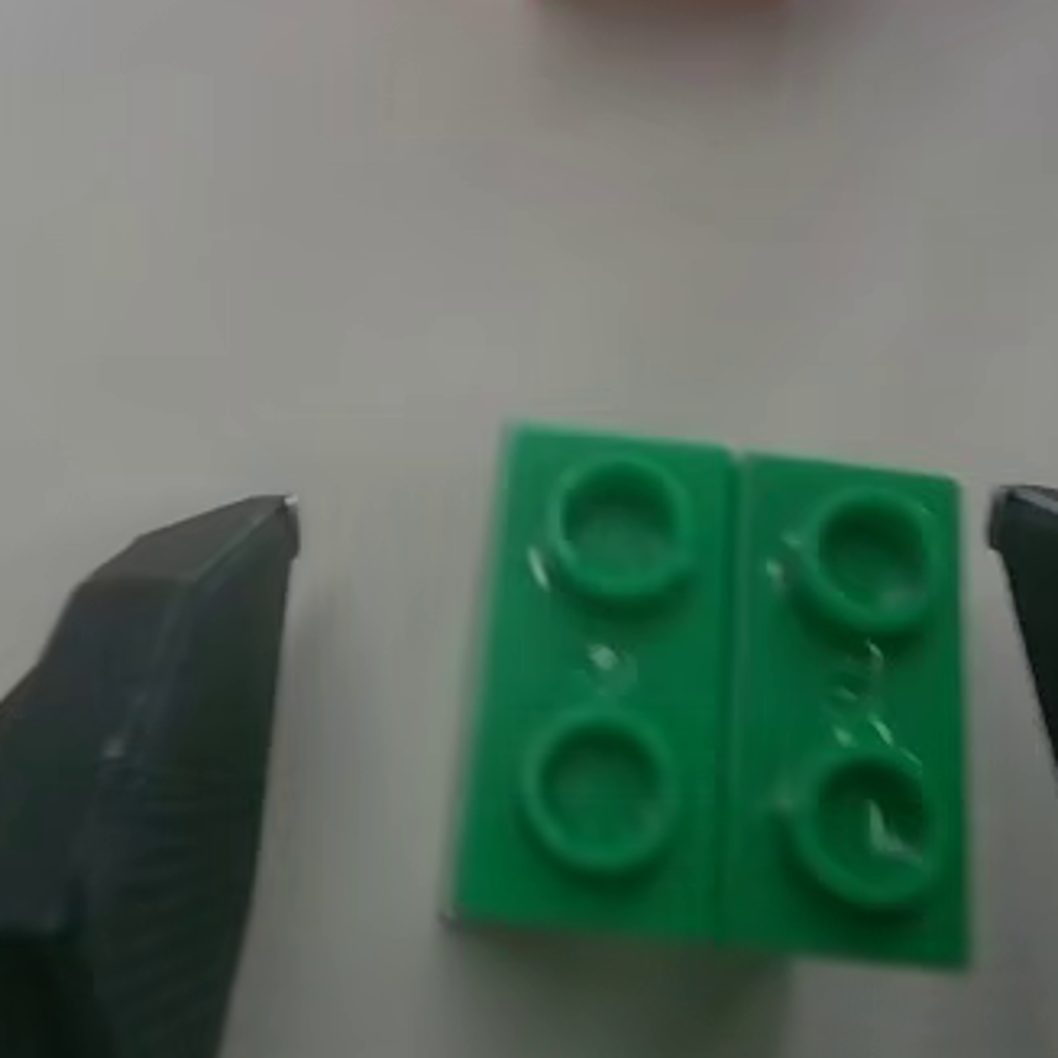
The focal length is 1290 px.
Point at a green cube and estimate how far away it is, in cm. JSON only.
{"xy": [719, 745], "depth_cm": 8.3}
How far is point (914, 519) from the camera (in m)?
0.086
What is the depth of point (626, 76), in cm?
13.0
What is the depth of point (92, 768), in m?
0.063
